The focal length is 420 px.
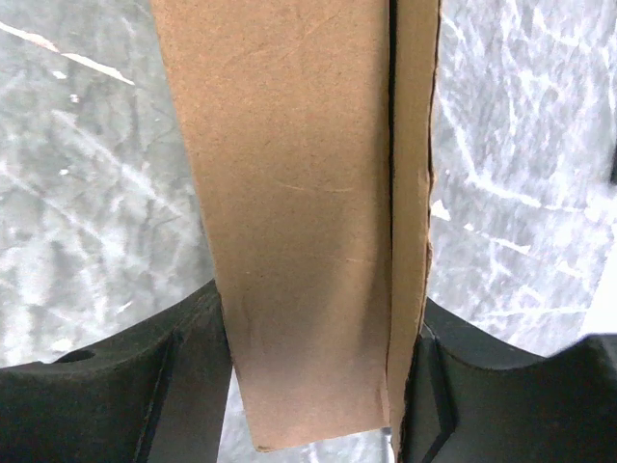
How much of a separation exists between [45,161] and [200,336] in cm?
11.2

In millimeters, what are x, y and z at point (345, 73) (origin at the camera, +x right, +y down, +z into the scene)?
(8, -36, 94)

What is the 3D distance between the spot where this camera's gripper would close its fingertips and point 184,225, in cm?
8.0

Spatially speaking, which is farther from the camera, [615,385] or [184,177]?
[184,177]

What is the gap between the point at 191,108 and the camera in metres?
0.095

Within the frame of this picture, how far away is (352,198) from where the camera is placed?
10.7 centimetres

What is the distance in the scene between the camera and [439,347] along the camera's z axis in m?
0.080

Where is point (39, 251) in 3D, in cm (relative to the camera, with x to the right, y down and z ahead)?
(-10.8, 0.8, 17.2)

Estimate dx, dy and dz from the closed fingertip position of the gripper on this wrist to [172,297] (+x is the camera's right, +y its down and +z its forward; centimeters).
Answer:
(-6.8, 1.4, 5.5)

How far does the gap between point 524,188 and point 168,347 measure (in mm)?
321

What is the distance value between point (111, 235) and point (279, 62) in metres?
0.127

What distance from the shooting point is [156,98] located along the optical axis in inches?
7.07

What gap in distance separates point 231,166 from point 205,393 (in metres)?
0.057

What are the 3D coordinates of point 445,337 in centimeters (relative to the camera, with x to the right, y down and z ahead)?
(2.8, 2.2, 8.4)

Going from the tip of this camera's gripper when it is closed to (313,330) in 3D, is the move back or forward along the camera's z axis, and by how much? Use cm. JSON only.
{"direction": "back", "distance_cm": 2.4}

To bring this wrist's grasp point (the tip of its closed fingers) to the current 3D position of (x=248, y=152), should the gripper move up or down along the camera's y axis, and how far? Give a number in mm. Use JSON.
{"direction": "up", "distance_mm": 37}

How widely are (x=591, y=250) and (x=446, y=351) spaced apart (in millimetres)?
428

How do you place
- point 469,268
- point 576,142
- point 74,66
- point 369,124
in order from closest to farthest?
1. point 369,124
2. point 74,66
3. point 469,268
4. point 576,142

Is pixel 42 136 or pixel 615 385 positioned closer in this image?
pixel 615 385

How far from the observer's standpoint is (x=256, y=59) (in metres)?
0.092

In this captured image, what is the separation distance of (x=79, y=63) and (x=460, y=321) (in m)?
0.164

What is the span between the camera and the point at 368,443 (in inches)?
12.04

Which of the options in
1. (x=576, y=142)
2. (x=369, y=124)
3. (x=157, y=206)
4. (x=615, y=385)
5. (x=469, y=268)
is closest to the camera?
(x=615, y=385)

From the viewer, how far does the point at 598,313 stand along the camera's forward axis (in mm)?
439

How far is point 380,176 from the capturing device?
10.5 cm

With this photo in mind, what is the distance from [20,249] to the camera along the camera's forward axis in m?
0.169

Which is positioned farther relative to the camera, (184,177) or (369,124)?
(184,177)
